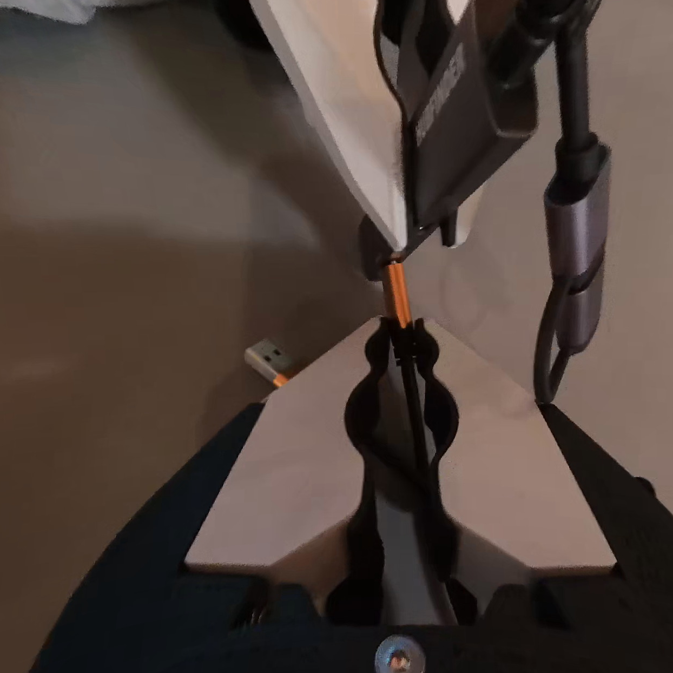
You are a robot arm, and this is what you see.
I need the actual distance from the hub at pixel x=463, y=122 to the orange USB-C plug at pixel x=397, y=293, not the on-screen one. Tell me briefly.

roughly 67 mm

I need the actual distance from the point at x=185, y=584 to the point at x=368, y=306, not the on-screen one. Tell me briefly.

roughly 112 mm

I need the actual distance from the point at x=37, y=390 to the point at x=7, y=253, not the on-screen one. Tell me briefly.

roughly 47 mm

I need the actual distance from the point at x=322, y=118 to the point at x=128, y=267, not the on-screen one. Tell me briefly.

roughly 91 mm

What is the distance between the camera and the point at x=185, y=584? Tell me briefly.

Maybe 65 mm.

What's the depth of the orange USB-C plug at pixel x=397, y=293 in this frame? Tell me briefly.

134 mm.

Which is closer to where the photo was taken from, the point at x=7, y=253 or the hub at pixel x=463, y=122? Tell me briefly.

Going with the hub at pixel x=463, y=122.

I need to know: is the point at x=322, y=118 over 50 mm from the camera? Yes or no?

Yes

